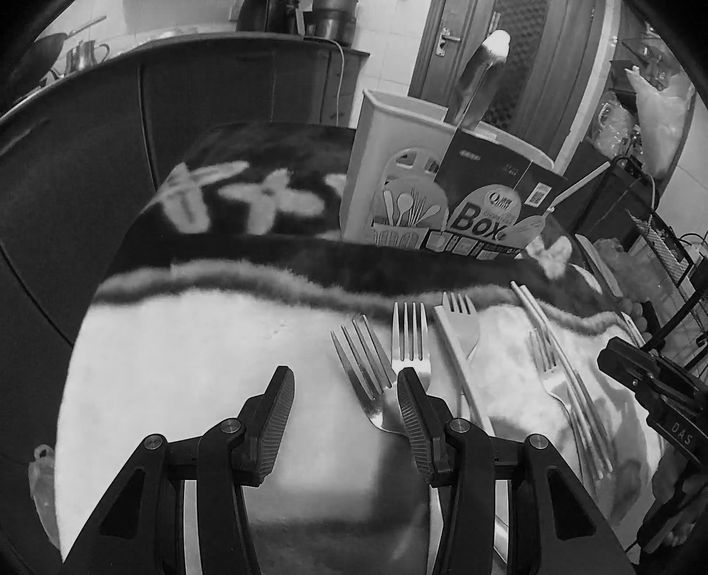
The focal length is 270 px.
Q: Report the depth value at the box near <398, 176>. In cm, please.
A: 16.2cm
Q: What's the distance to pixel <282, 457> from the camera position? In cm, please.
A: 11.0cm
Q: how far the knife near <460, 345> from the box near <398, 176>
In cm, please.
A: 11.5cm
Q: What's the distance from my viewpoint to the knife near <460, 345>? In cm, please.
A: 16.0cm
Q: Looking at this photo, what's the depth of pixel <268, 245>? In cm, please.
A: 19.3cm
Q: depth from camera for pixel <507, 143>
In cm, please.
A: 19.2cm
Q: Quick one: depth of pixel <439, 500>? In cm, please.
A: 10.5cm
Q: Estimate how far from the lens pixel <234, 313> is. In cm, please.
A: 15.2cm
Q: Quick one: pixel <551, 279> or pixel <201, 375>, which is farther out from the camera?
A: pixel <551, 279>
